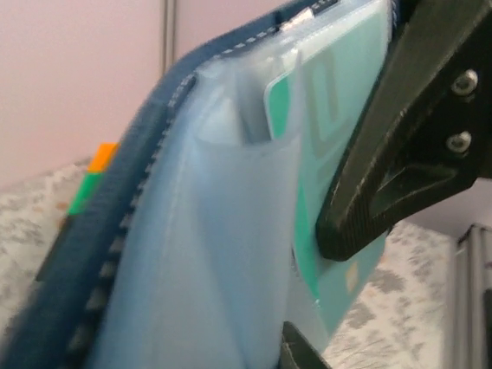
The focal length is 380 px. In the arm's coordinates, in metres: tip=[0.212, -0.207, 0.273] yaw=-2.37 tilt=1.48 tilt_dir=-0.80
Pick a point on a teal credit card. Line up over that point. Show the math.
Teal credit card: at (340, 69)
Where the gripper would land: (233, 342)
Gap right in the image ≈ 0.019 m
Gap up in the image ≈ 0.029 m
Image right, in the arm's axes = (cos(yaw), sin(yaw)) = (cos(-2.37), sin(-2.37)) = (-0.717, -0.697)
Image up, in the arm's axes = (-sin(yaw), cos(yaw)) = (0.697, -0.717)
Move = gap right × image right + gap up × image up = 0.019 × (-0.717, -0.697) + 0.029 × (0.697, -0.717) = (0.007, -0.034) m
Goal = tip + move = (0.212, -0.207) + (0.007, -0.034) = (0.219, -0.241) m
Distance to move = √(0.007² + (-0.034)²) = 0.035 m
Lined up to begin with (within 0.02 m)? 0.035 ≥ 0.02, so no
